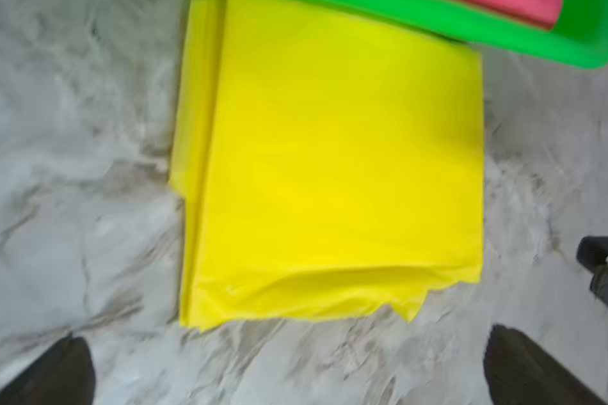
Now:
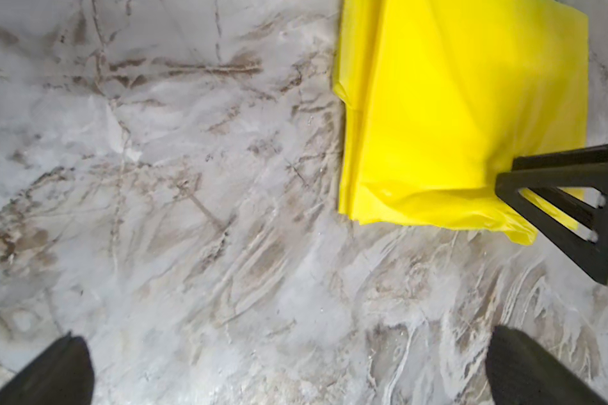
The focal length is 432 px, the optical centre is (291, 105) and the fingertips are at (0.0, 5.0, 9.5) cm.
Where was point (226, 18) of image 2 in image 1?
[96, 260]
